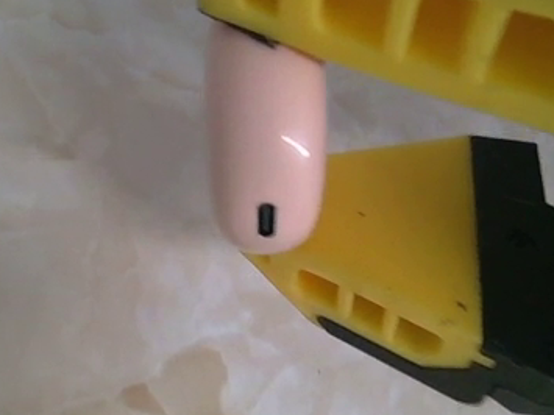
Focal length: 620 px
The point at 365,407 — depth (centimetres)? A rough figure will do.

Its depth is about 23 cm.

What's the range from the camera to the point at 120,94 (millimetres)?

Estimated at 189 mm.

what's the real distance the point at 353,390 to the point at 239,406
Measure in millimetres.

Straight line: 61 mm.

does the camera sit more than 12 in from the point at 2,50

no

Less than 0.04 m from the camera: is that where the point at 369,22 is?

no

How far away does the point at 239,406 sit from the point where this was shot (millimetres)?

Depth: 185 mm.

